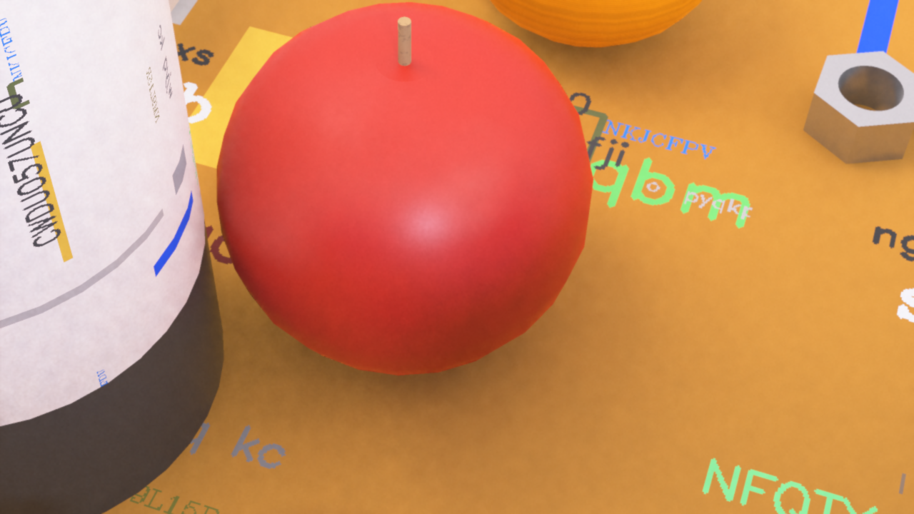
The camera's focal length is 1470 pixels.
- What is the true 3D distance from the point at x=181, y=71 to the nut seen at x=855, y=123?
(A) 3.5 inches
(B) 6.8 inches
- (B) 6.8 inches
- From the camera, how far is the nut seen at x=855, y=123?
(A) 8.7 inches
(B) 14.2 inches
- (B) 14.2 inches
- From where this photo was taken, how far away is the point at x=565, y=277?
(A) 18.5 inches
(B) 28.9 inches
(C) 11.9 inches
(D) 45.1 inches
- (C) 11.9 inches
- Which one's further back, the point at x=36, y=28 or the point at x=349, y=481?
(A) the point at x=36, y=28
(B) the point at x=349, y=481
- (B) the point at x=349, y=481
- Find the distance between the point at x=460, y=454 and the camera.
(A) 18.1 inches
(B) 26.7 inches
(C) 12.3 inches
(D) 8.4 inches
- (C) 12.3 inches
- Which is nearer to us in this shot, the point at x=181, y=71 or the point at x=137, y=293?
(A) the point at x=181, y=71
(B) the point at x=137, y=293
- (B) the point at x=137, y=293
